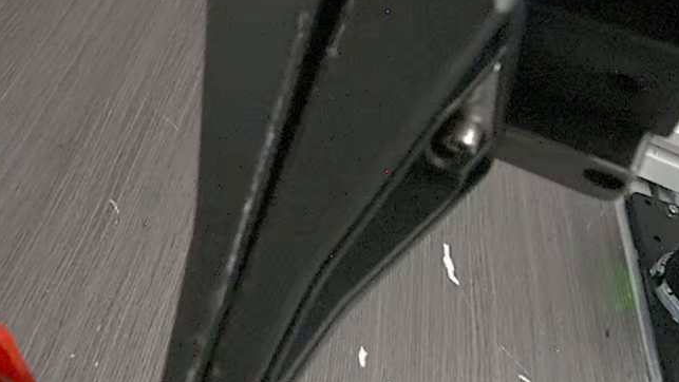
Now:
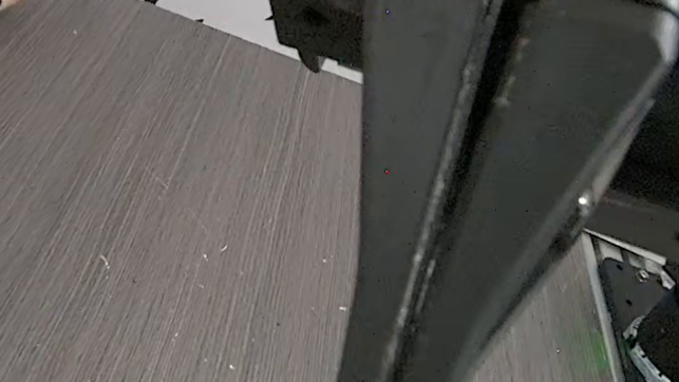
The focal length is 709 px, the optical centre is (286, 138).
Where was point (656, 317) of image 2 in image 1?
out of view
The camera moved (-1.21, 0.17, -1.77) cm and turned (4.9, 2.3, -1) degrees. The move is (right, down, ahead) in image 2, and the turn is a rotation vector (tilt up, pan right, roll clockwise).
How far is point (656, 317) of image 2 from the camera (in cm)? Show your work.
In image 1: out of view, so can't triangulate
Estimated depth: about 55.3 cm
